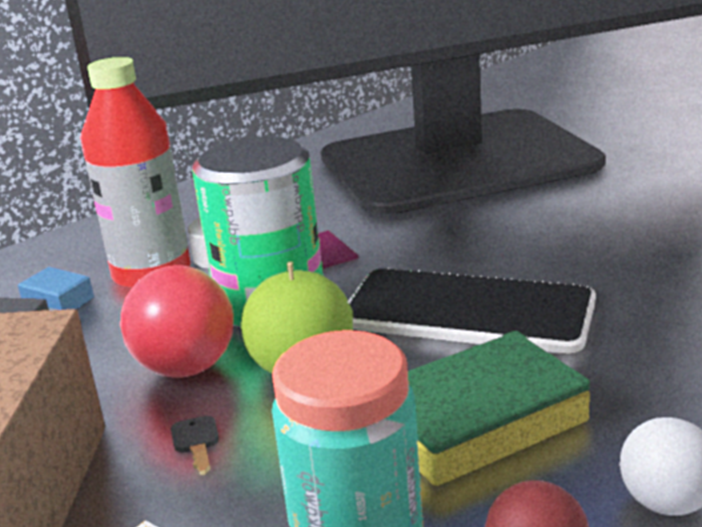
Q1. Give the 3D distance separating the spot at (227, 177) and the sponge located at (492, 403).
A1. 20.7cm

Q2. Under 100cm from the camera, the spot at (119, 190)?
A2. yes

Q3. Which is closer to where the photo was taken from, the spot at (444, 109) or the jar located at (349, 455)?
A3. the jar located at (349, 455)

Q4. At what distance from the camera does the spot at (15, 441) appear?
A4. 40.6cm

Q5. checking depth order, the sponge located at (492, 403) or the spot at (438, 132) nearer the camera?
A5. the sponge located at (492, 403)

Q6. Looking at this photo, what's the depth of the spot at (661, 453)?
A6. 41.1cm

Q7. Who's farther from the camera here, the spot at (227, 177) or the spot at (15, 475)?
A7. the spot at (227, 177)

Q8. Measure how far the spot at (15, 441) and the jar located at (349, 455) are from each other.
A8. 15.1cm

